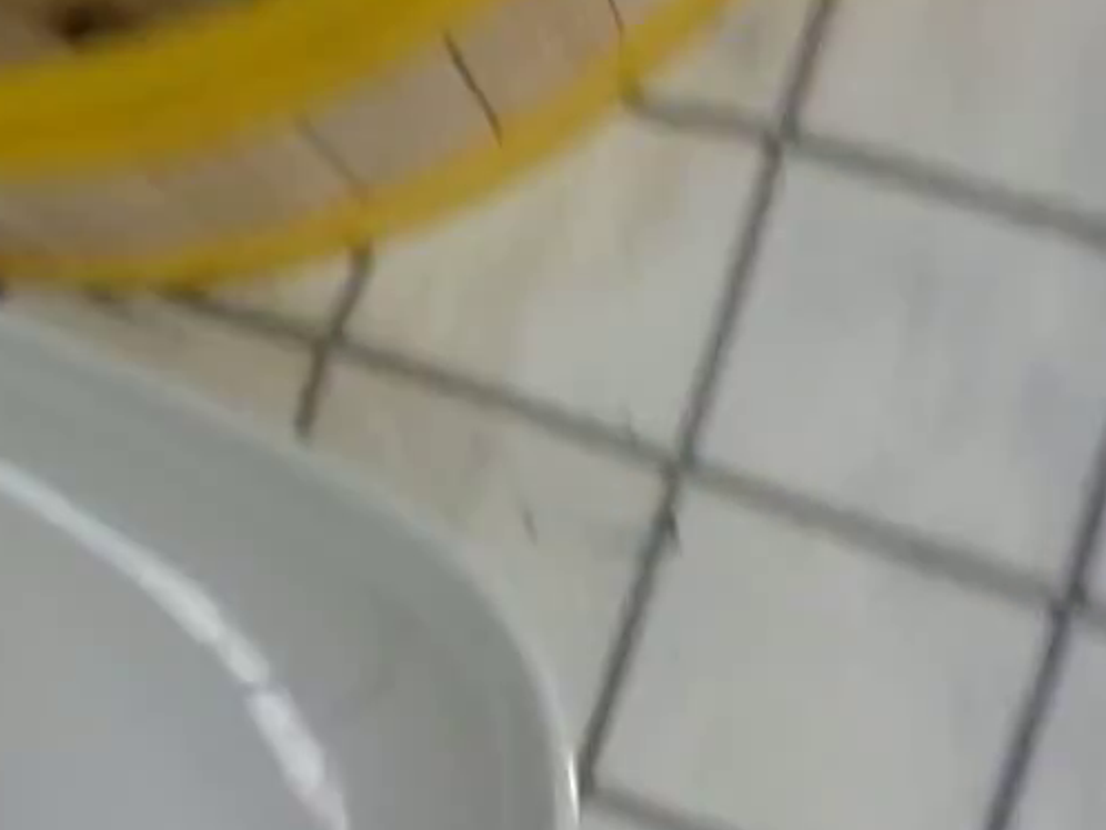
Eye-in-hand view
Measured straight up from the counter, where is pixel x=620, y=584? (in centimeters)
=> 0.0 cm
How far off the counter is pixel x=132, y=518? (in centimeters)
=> 1.9 cm
